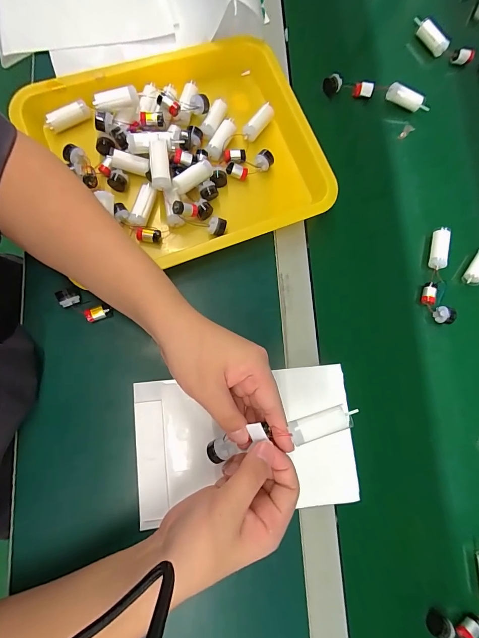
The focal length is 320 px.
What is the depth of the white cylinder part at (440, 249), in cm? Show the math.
Endpoints: (442, 227), (436, 271)
True span ~ 5.9 cm
Span in pixels = sqrt((442 - 436)**2 + (271 - 227)**2) = 44 px
Depth = focal length * true span / span in pixels = 320 * 5.9 / 44 = 42.9 cm
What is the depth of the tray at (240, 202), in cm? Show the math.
Endpoints: (29, 135), (272, 51)
True span ~ 31.4 cm
Span in pixels = sqrt((272 - 29)**2 + (135 - 51)**2) = 257 px
Depth = focal length * true span / span in pixels = 320 * 31.4 / 257 = 39.1 cm
